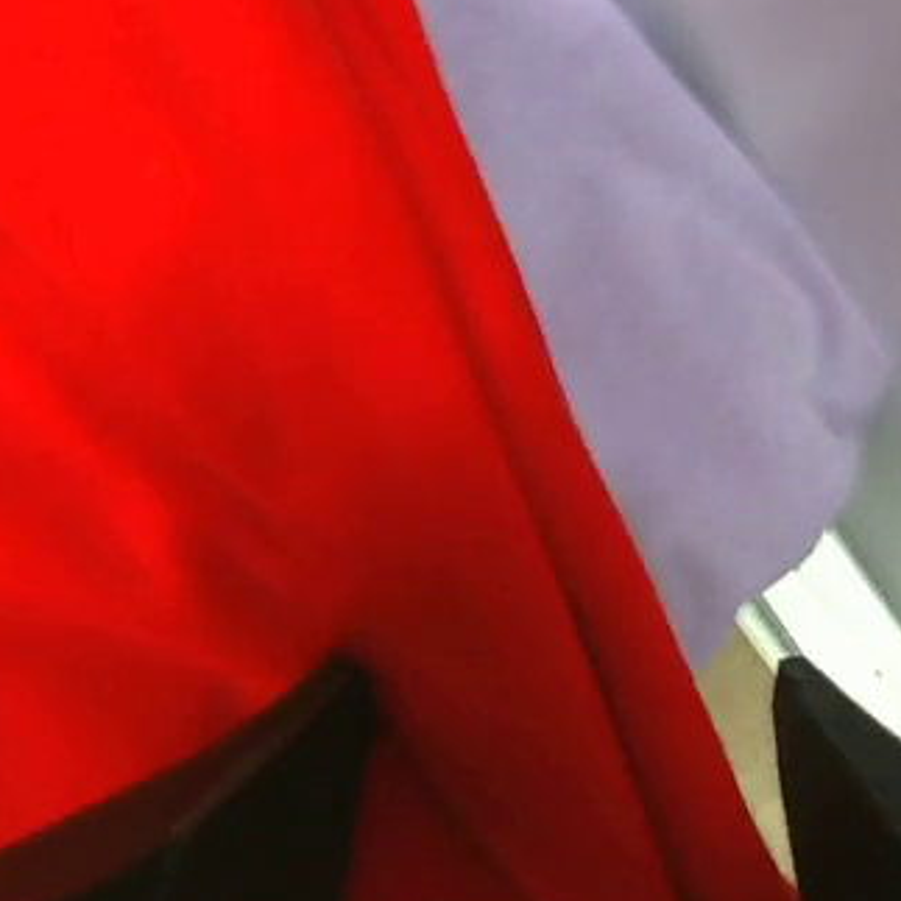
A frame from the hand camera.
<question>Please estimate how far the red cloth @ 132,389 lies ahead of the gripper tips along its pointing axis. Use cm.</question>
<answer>3 cm</answer>
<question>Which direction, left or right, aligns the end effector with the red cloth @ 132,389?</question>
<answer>left</answer>
